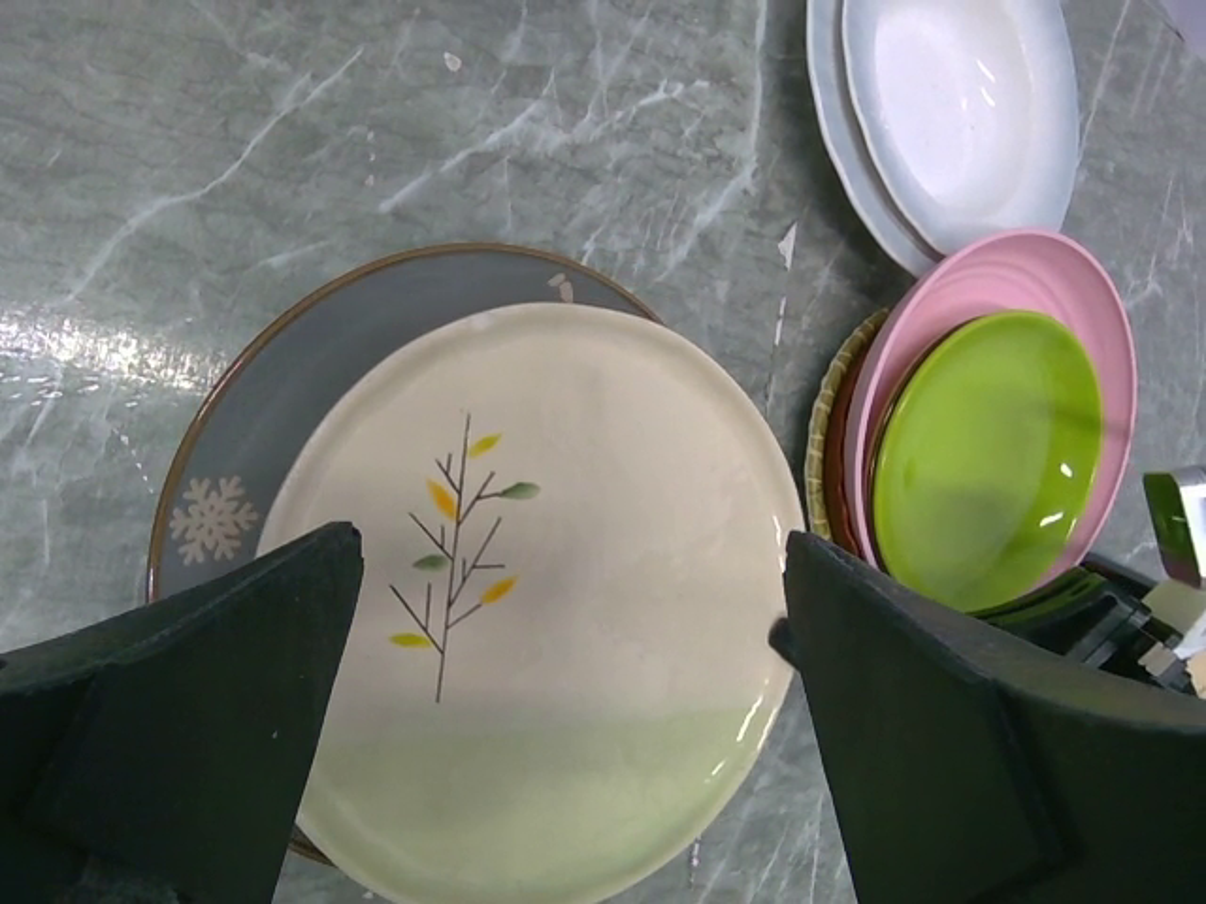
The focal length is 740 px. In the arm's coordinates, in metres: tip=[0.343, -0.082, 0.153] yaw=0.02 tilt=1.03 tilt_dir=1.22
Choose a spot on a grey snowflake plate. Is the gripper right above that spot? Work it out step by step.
Grey snowflake plate: at (236, 452)
Spot straight below the gripper: (428, 523)
Offset right in the image ~ -0.056 m
Offset up in the image ~ 0.021 m
Image right, in the arm's axes = (cos(yaw), sin(yaw)) = (cos(0.02), sin(0.02)) = (1.000, 0.020)
Image up, in the arm's axes = (-sin(yaw), cos(yaw)) = (-0.020, 1.000)
Move = offset right * image right + offset up * image up = -0.056 * (1.000, 0.020) + 0.021 * (-0.020, 1.000) = (-0.056, 0.020) m
Goal = tip + move = (0.343, -0.082) + (-0.056, 0.020) = (0.287, -0.062) m
Length of the move = sqrt((-0.056)**2 + 0.020**2) = 0.059 m
Lined up (within 0.02 m)? 0.059 >= 0.02, so no
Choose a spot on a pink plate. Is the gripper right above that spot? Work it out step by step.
Pink plate: at (980, 302)
Spot straight below the gripper: (428, 523)
Offset right in the image ~ 0.259 m
Offset up in the image ~ 0.102 m
Image right, in the arm's axes = (cos(yaw), sin(yaw)) = (cos(0.02), sin(0.02)) = (1.000, 0.020)
Image up, in the arm's axes = (-sin(yaw), cos(yaw)) = (-0.020, 1.000)
Move = offset right * image right + offset up * image up = 0.259 * (1.000, 0.020) + 0.102 * (-0.020, 1.000) = (0.257, 0.107) m
Goal = tip + move = (0.343, -0.082) + (0.257, 0.107) = (0.600, 0.025) m
Length of the move = sqrt(0.257**2 + 0.107**2) = 0.278 m
Lined up (within 0.02 m)? 0.278 >= 0.02, so no
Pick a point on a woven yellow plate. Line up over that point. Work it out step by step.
Woven yellow plate: at (824, 452)
Spot straight below the gripper: (428, 523)
Offset right in the image ~ 0.189 m
Offset up in the image ~ 0.029 m
Image right, in the arm's axes = (cos(yaw), sin(yaw)) = (cos(0.02), sin(0.02)) = (1.000, 0.020)
Image up, in the arm's axes = (-sin(yaw), cos(yaw)) = (-0.020, 1.000)
Move = offset right * image right + offset up * image up = 0.189 * (1.000, 0.020) + 0.029 * (-0.020, 1.000) = (0.188, 0.033) m
Goal = tip + move = (0.343, -0.082) + (0.188, 0.033) = (0.531, -0.049) m
Length of the move = sqrt(0.188**2 + 0.033**2) = 0.191 m
Lined up before the move (within 0.02 m)? 0.191 >= 0.02, so no
